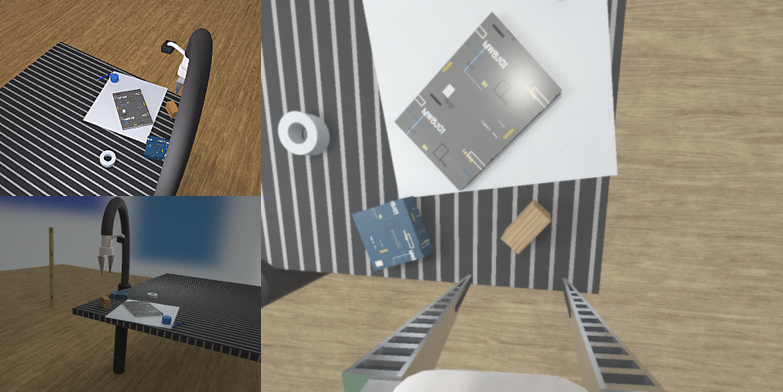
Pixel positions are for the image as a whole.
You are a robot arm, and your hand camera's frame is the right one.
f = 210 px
In the pointing direction, the distance still to close between the jaws and the roll of tape is 17 cm.
In the eye-in-hand camera, the up/down gap between the gripper's aim and the roll of tape is 13 cm up.
Depth aside, aligning with the book needs a move of 6 cm to the left and 17 cm up.
Considering the block at (x=526, y=227) and the box at (x=393, y=233), the one nearest the gripper tips turns out to be the block.
Centering the tool tip on the roll of tape calls for a sideways translation of 35 cm to the left.
